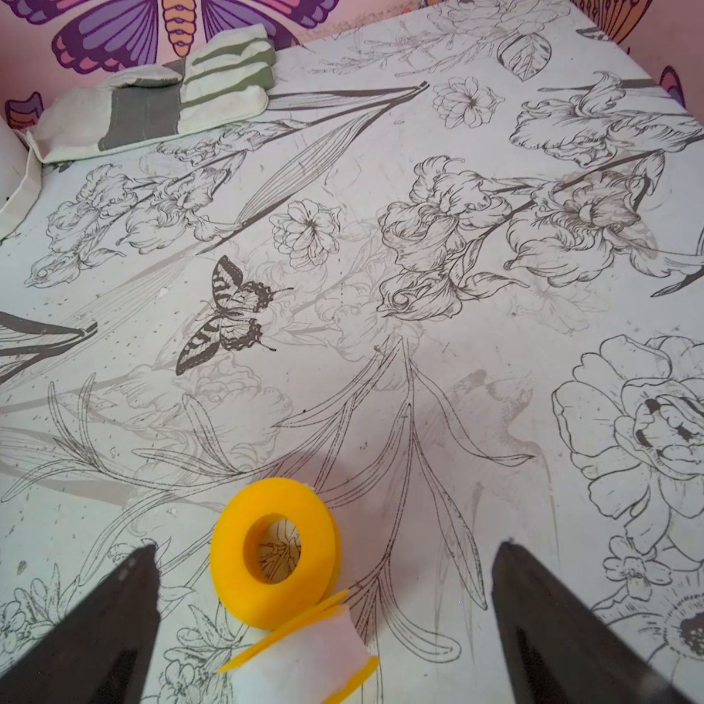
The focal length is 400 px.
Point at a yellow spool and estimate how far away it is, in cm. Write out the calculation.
Location: (263, 605)
Opposite edges: (215, 585), (332, 515)
Size in pixels = √((332 - 215)² + (585 - 515)²) = 136 px
True size ≈ 5.9 cm
Distance from the camera = focal length × true size / size in pixels = 400 × 5.9 / 136 = 17.4 cm
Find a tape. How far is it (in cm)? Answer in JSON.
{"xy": [310, 663], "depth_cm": 13.6}
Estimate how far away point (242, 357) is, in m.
0.26
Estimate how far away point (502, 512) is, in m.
0.20
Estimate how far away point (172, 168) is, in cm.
35.4
